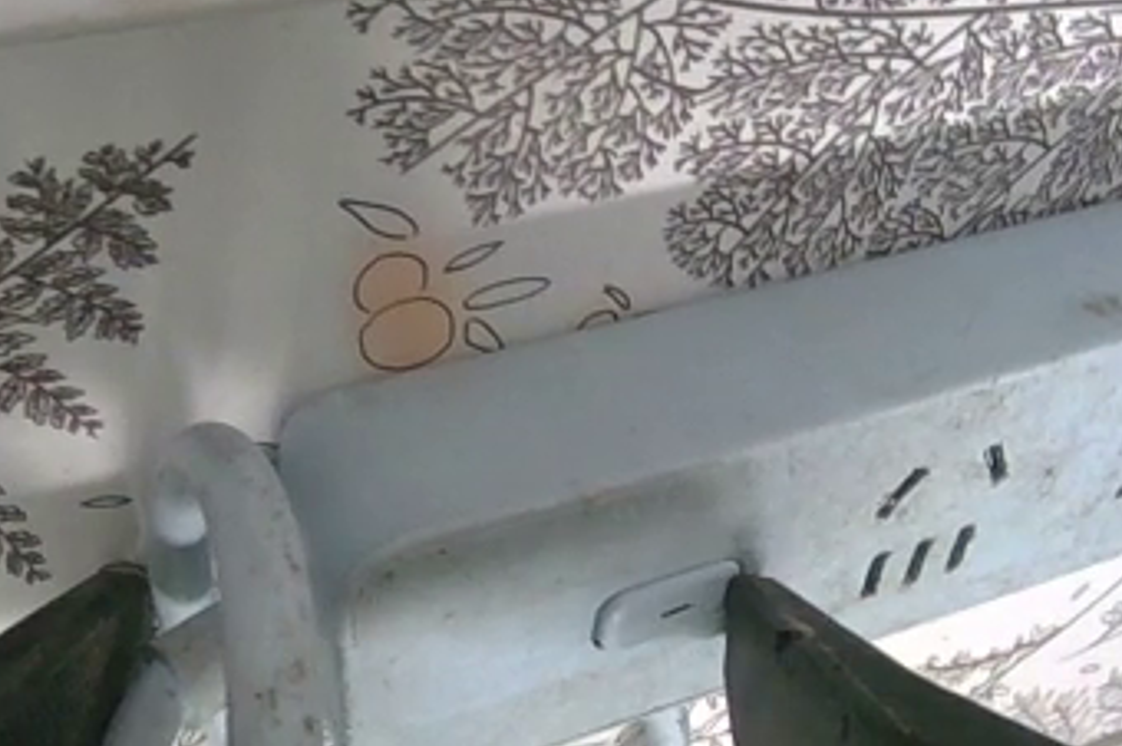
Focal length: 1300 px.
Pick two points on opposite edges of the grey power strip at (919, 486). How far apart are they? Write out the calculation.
Actual size ≈ 4.7 cm
Edge pixels: (865, 265), (950, 611)
Size in pixels = √((950 - 865)² + (611 - 265)²) = 356 px
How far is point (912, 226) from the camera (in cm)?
16.1
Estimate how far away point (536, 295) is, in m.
0.14
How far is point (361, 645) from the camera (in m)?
0.13
